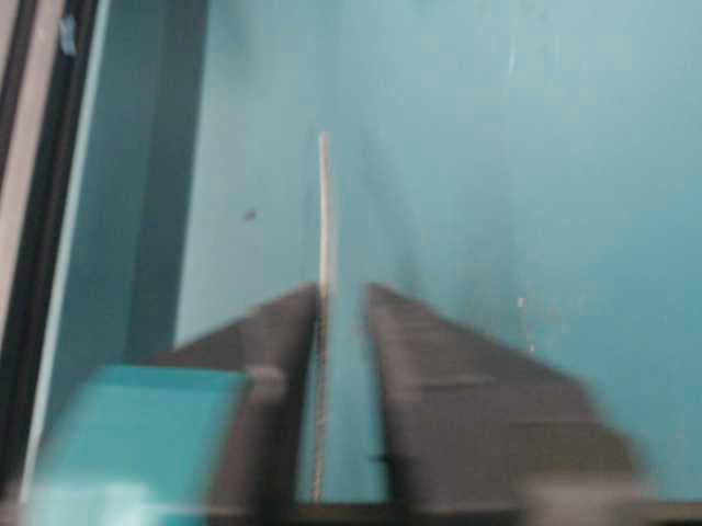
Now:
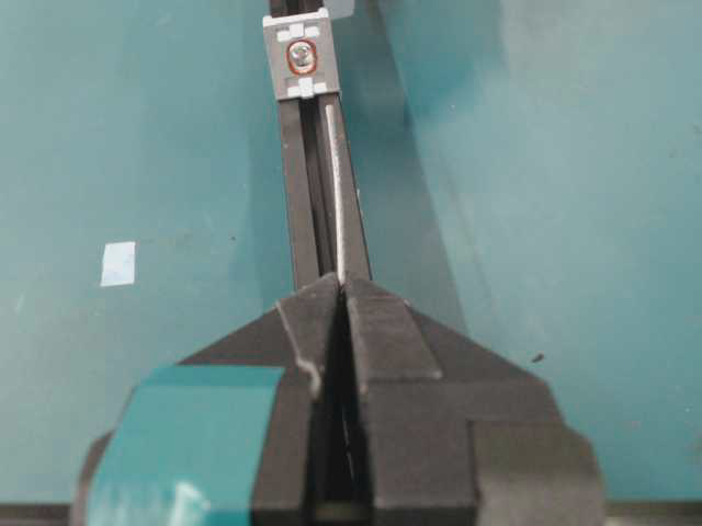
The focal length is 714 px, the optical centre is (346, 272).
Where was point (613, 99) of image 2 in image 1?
out of view
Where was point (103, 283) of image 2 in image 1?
out of view
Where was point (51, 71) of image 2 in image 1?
out of view
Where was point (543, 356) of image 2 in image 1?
[255, 212]
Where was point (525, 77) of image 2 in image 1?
out of view
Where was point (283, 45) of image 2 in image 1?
out of view
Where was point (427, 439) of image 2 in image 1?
on the gripper
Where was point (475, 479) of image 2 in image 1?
on the gripper
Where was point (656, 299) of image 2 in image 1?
[387, 171]
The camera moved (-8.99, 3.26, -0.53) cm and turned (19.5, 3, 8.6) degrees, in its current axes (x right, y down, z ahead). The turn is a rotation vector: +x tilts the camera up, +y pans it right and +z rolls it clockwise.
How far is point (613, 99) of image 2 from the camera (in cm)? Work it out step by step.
Same point in image 1: out of view, so can't triangulate
Depth ≈ 25.8 cm
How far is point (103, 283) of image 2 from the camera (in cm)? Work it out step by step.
Same point in image 1: out of view, so can't triangulate
Depth ≈ 22.2 cm
